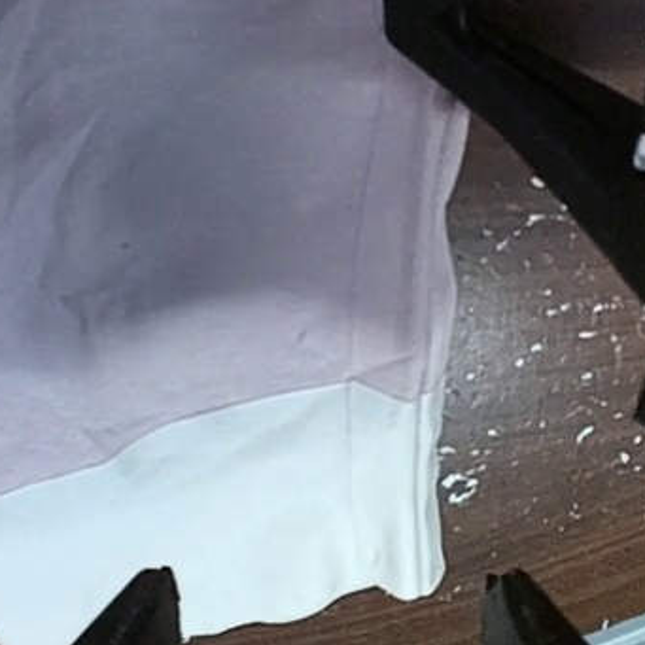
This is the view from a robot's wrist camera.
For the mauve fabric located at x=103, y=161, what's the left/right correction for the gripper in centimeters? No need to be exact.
Left by 5 cm.

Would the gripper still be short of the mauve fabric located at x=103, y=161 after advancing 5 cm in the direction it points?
Yes.

